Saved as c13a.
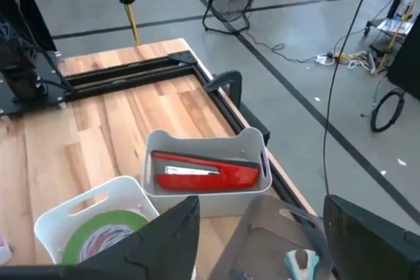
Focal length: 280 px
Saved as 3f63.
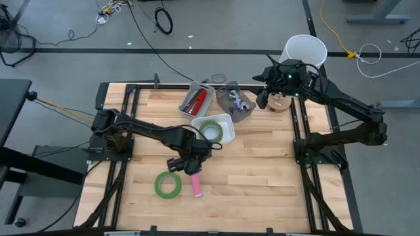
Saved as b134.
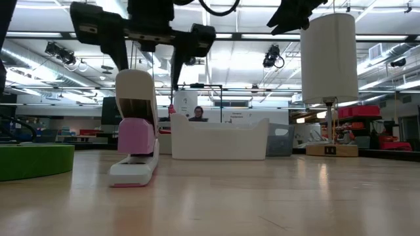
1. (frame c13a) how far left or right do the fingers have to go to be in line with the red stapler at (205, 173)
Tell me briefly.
68 millimetres left, approximately.
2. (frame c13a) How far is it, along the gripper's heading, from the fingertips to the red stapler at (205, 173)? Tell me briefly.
Roughly 344 millimetres ahead of the tips.
